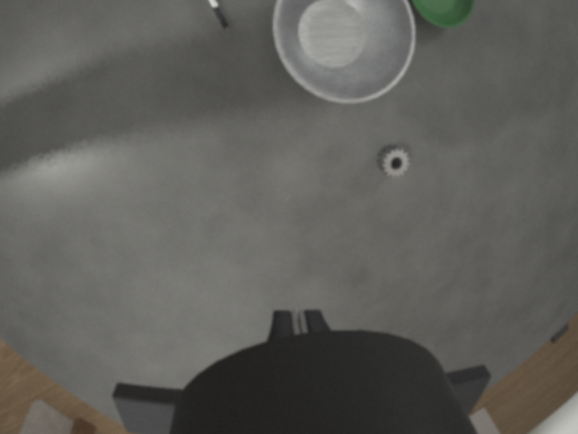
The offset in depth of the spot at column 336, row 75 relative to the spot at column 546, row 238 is -152mm.
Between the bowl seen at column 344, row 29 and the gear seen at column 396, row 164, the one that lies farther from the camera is the gear.
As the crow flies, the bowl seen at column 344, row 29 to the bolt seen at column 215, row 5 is 112mm.
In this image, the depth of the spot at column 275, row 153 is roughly 316mm.
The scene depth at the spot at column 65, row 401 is 1457mm.
